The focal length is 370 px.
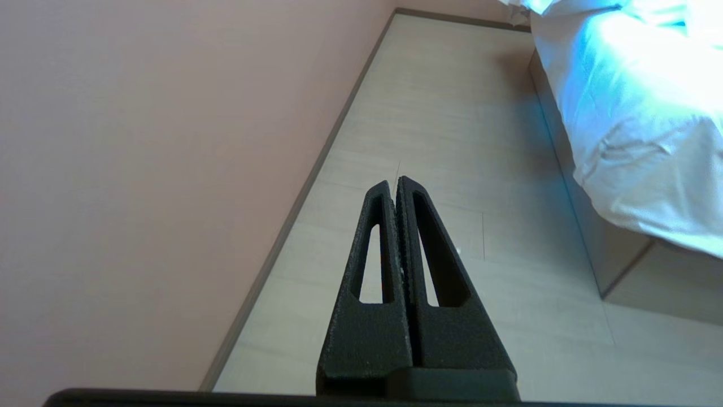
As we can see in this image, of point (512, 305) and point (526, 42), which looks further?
point (526, 42)

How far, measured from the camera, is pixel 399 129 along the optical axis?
147.7 centimetres

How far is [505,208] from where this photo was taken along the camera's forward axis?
3.885 ft

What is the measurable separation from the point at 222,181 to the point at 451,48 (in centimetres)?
191.6

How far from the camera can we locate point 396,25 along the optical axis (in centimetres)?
236.9

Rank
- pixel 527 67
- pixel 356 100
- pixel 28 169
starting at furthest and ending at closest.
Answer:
1. pixel 527 67
2. pixel 356 100
3. pixel 28 169

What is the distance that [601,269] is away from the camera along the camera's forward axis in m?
0.969

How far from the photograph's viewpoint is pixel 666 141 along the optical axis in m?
0.621

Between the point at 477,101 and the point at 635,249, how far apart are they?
1.042 meters

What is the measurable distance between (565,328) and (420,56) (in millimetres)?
1607

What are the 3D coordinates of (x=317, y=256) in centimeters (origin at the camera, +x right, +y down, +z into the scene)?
(-11.9, 12.7, 98.9)

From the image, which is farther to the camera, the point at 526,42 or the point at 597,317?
the point at 526,42

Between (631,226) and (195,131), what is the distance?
32.08 inches

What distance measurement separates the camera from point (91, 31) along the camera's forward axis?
1.062 feet

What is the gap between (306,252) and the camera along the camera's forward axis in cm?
99.6

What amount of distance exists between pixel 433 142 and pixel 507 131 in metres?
0.351

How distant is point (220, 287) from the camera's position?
694mm

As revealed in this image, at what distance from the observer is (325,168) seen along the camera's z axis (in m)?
1.261

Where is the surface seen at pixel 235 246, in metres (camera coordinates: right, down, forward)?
(-0.250, 0.074, 0.727)

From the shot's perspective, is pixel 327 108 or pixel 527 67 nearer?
pixel 327 108

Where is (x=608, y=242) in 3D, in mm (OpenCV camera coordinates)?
(641, 88, 947)

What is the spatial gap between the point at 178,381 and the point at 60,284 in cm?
33.6

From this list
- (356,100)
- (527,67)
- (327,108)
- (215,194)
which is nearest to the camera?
(215,194)
